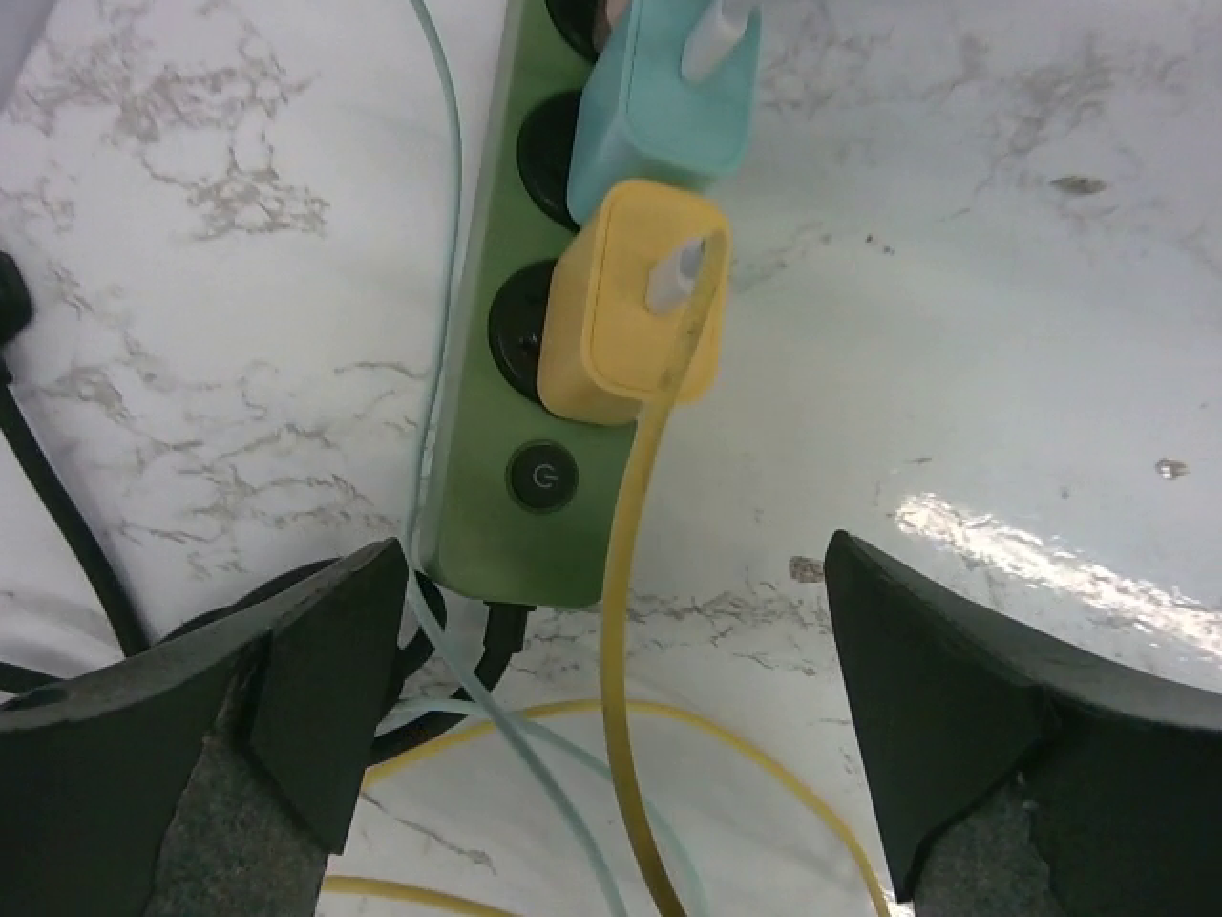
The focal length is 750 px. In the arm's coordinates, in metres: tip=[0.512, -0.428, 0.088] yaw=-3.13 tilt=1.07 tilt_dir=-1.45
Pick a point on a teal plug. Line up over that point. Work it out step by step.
Teal plug: pixel (669, 96)
Going straight down, the gripper lands at: (660, 567)
Error right in the picture ≈ 0.015 m
Error up in the picture ≈ 0.087 m
Picture right, in the arm's axes = (cos(yaw), sin(yaw)) = (cos(-3.13), sin(-3.13)) = (-1.000, -0.012)
Picture up, in the arm's axes = (-sin(yaw), cos(yaw)) = (0.012, -1.000)
Move = error right * picture right + error up * picture up = 0.015 * (-1.000, -0.012) + 0.087 * (0.012, -1.000) = (-0.014, -0.087) m
New position = tip + move = (0.512, -0.428) + (-0.014, -0.087) = (0.498, -0.515) m
Length of the move = sqrt((-0.014)^2 + (-0.087)^2) = 0.088 m
Lined up to begin with (within 0.02 m)? 0.088 >= 0.02, so no
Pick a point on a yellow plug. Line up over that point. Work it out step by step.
Yellow plug: pixel (640, 306)
Going straight down, the gripper lands at: (660, 567)
Error right in the picture ≈ 0.009 m (measured in the arm's xy plane; from this camera angle, the point appears left of the landing spot)
Error up in the picture ≈ 0.046 m
Picture right, in the arm's axes = (cos(yaw), sin(yaw)) = (cos(-3.13), sin(-3.13)) = (-1.000, -0.012)
Picture up, in the arm's axes = (-sin(yaw), cos(yaw)) = (0.012, -1.000)
Move = error right * picture right + error up * picture up = 0.009 * (-1.000, -0.012) + 0.046 * (0.012, -1.000) = (-0.008, -0.046) m
New position = tip + move = (0.512, -0.428) + (-0.008, -0.046) = (0.504, -0.474) m
Length of the move = sqrt((-0.008)^2 + (-0.046)^2) = 0.047 m
Lined up to begin with (within 0.02 m)? 0.047 >= 0.02, so no
